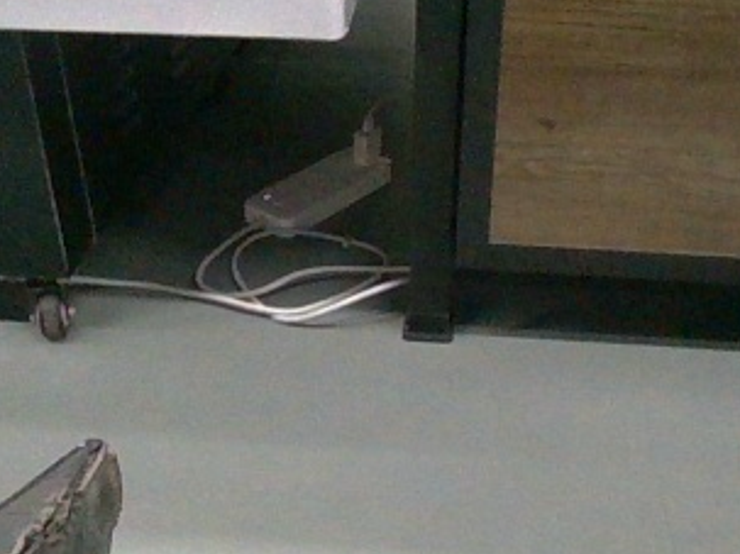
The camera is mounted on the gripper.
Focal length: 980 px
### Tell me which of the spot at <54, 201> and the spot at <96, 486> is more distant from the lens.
The spot at <54, 201>

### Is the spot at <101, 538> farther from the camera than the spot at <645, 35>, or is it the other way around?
The spot at <645, 35>

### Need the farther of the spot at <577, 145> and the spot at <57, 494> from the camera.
The spot at <577, 145>

